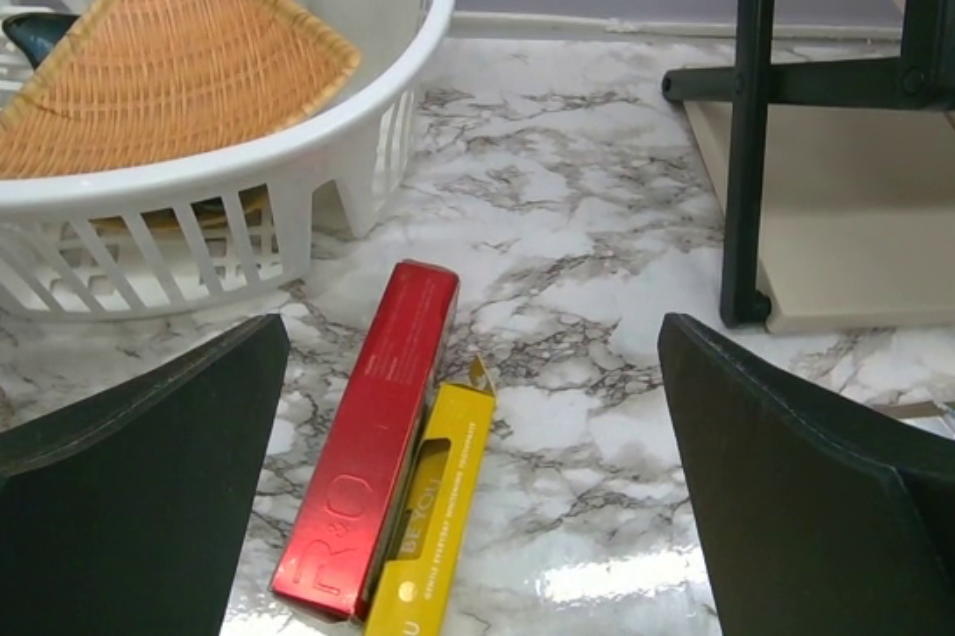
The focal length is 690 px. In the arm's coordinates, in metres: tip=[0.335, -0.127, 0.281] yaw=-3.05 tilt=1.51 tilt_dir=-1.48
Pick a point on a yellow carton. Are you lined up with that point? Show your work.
Yellow carton: pixel (410, 596)
Going straight down, the gripper lands at: (416, 558)
Error right in the image ≈ -0.002 m
Error up in the image ≈ -0.017 m
Image right, in the arm's axes = (cos(yaw), sin(yaw)) = (cos(-3.05), sin(-3.05)) = (-0.996, -0.091)
Image up, in the arm's axes = (-sin(yaw), cos(yaw)) = (0.091, -0.996)
Move = error right · image right + error up · image up = -0.002 · (-0.996, -0.091) + (-0.017) · (0.091, -0.996) = (0.000, 0.017) m
Target = tip + move = (0.335, -0.127) + (0.000, 0.017) = (0.335, -0.110) m
Distance to move = √(0.000² + 0.017²) = 0.017 m
Lined up (within 0.02 m)? 0.017 < 0.02, so yes
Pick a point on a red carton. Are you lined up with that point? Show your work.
Red carton: pixel (328, 565)
Going straight down, the gripper lands at: (416, 558)
Error right in the image ≈ -0.041 m
Error up in the image ≈ -0.006 m
Image right, in the arm's axes = (cos(yaw), sin(yaw)) = (cos(-3.05), sin(-3.05)) = (-0.996, -0.091)
Image up, in the arm's axes = (-sin(yaw), cos(yaw)) = (0.091, -0.996)
Move = error right · image right + error up · image up = -0.041 · (-0.996, -0.091) + (-0.006) · (0.091, -0.996) = (0.040, 0.010) m
Target = tip + move = (0.335, -0.127) + (0.040, 0.010) = (0.375, -0.117) m
Distance to move = √(0.040² + 0.010²) = 0.041 m
Lined up (within 0.02 m)? 0.041 ≥ 0.02, so no
